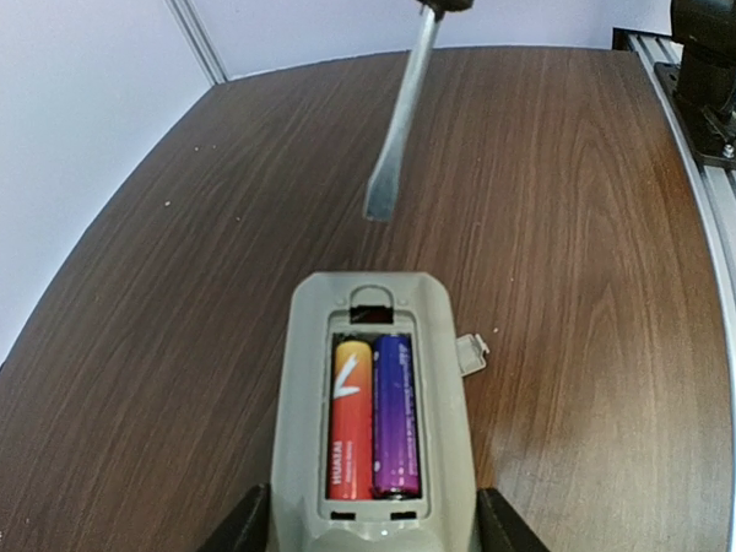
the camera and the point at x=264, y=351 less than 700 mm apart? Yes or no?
yes
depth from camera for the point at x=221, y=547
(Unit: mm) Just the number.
62
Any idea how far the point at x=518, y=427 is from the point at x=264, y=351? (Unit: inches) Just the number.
6.9
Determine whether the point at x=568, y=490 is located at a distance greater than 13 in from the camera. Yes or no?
no
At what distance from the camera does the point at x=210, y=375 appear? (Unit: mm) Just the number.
280
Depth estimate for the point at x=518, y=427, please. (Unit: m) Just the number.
0.203
